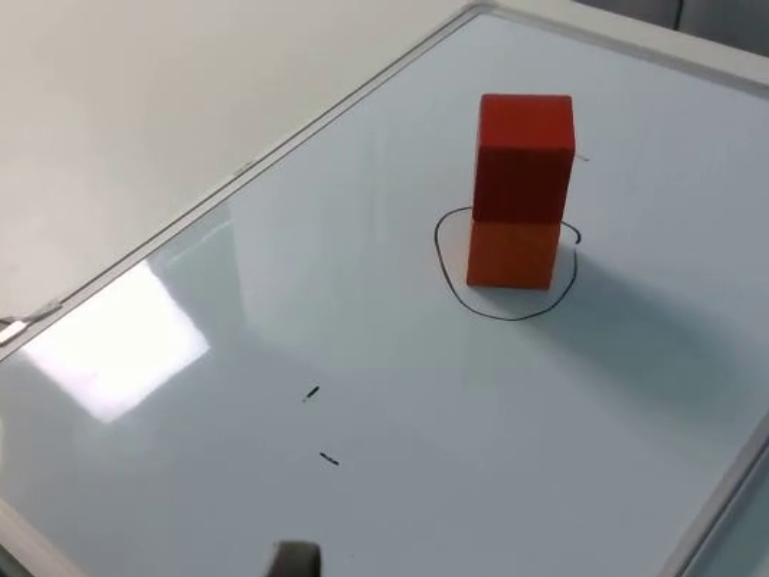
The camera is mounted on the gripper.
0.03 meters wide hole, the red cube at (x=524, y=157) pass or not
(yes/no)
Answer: no
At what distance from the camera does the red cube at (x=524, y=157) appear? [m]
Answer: about 0.46 meters
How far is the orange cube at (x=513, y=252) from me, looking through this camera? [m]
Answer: about 0.51 meters
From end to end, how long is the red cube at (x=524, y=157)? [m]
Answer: about 0.07 meters
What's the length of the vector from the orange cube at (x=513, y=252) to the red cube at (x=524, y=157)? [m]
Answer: about 0.06 meters
